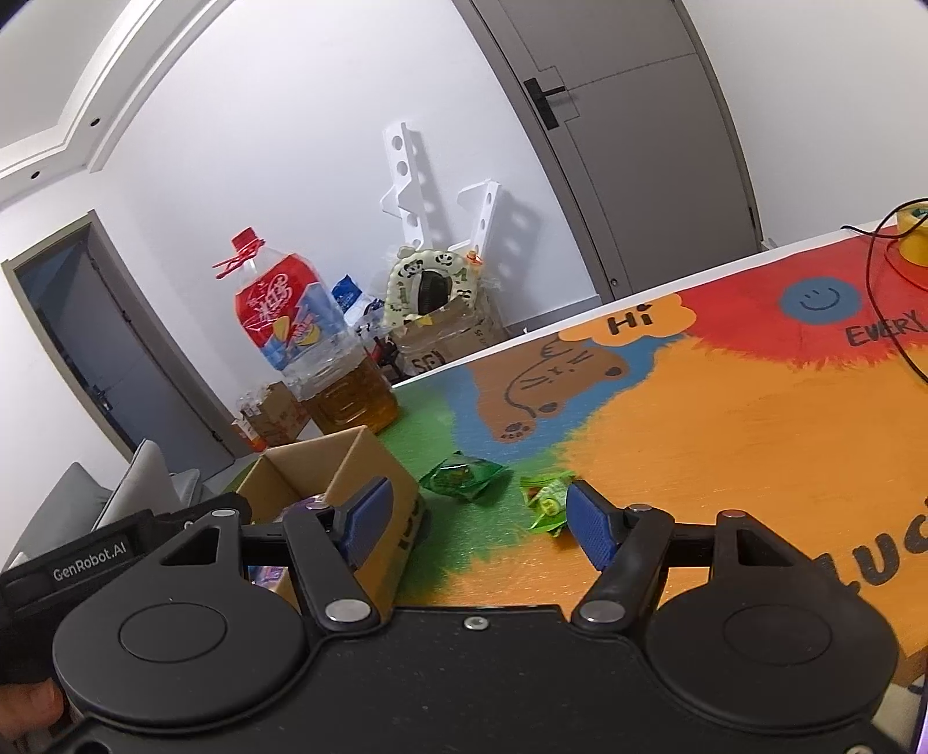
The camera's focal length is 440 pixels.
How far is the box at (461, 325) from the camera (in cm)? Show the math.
Actual size ≈ 44.1 cm
Opposite edges: (399, 350), (496, 312)
Apparent size = √((496 − 399)² + (350 − 312)²) = 104 px
Depth = focal length × actual size / apparent size = 440 × 44.1 / 104 = 186.6 cm
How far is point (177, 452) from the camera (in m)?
2.54
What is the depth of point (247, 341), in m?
2.36
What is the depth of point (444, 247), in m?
1.87
